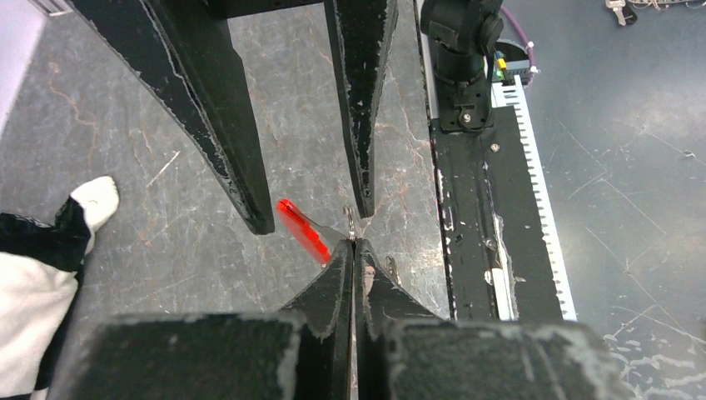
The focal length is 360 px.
Q: i need the depth for pixel column 475, row 157
(in mm)
A: It's roughly 465 mm from the lens.
Q: Estimate the true distance between pixel column 406, row 77 and pixel column 466, row 202. (in mm)
A: Roughly 212 mm.
Q: Say the depth of pixel column 261, row 276. (in mm)
A: The depth is 450 mm.
Q: Which is the far one, pixel column 466, row 202 or pixel column 502, row 47?
A: That would be pixel column 502, row 47.
Q: Can you tell how far pixel column 512, row 180 is from the camera in mm?
A: The depth is 446 mm.
Q: What's the distance from my viewpoint to pixel column 406, row 77 in mm?
A: About 529 mm.
